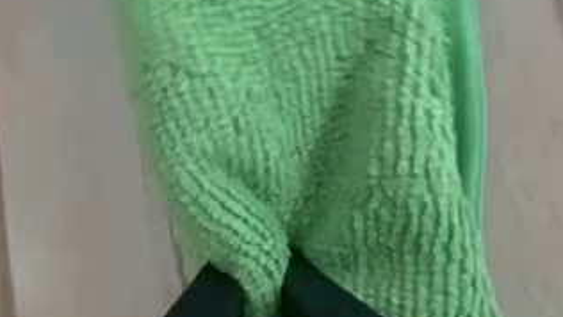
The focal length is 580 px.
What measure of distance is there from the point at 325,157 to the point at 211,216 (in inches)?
0.88

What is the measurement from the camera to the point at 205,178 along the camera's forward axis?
0.100m

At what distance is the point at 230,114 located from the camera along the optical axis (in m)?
0.103

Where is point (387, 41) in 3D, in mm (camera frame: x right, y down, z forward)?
(18, -20, 104)

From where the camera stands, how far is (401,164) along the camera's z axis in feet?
0.321

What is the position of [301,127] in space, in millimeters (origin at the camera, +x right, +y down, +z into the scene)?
(3, -5, 104)

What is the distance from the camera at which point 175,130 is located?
10.3 centimetres

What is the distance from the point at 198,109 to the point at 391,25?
0.036 m

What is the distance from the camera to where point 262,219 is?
9.8 centimetres

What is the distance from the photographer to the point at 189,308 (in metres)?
0.079

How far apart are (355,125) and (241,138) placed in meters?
0.020

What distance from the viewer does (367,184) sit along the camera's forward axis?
99mm

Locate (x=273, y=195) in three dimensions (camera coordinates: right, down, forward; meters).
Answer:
(-0.002, 0.006, 0.101)

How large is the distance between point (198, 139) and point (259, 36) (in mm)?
22

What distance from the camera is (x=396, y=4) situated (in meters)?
0.105

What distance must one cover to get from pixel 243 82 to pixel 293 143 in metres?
0.014

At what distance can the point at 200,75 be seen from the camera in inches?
4.13
